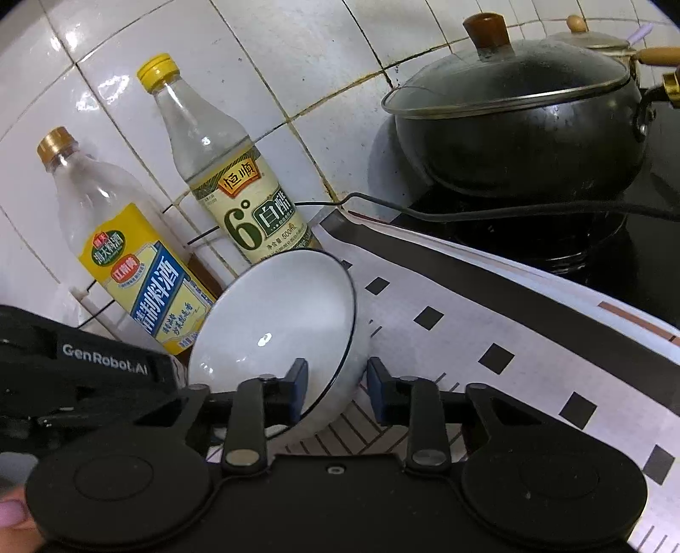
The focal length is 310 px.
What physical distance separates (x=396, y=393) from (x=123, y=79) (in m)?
0.35

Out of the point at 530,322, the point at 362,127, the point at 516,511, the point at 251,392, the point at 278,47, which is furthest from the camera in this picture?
the point at 362,127

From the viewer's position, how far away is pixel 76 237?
0.19m

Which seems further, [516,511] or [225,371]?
[225,371]

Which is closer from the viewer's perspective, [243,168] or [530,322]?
[530,322]

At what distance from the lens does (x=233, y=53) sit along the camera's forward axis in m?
0.24

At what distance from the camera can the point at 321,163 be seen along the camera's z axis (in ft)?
1.15

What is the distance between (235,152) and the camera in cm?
21.5

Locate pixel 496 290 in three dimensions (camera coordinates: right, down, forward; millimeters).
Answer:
(109, -3, 194)

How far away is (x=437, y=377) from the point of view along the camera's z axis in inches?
6.81

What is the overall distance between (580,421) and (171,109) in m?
0.34

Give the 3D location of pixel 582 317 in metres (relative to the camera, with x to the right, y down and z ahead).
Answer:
(0.149, 0.013, 0.146)

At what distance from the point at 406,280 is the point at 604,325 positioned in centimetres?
15.3

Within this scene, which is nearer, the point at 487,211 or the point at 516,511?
the point at 516,511

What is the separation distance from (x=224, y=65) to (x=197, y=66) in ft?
0.10

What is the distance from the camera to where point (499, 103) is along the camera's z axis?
157mm

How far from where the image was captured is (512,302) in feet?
0.59

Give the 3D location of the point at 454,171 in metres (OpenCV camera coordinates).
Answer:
(0.097, -0.101, 0.231)

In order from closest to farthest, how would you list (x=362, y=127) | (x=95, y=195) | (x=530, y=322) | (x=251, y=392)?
(x=251, y=392), (x=530, y=322), (x=95, y=195), (x=362, y=127)

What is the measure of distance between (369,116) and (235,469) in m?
0.41

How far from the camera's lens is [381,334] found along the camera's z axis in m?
0.22

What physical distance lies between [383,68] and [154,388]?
43.5 centimetres

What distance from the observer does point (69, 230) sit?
0.614 feet
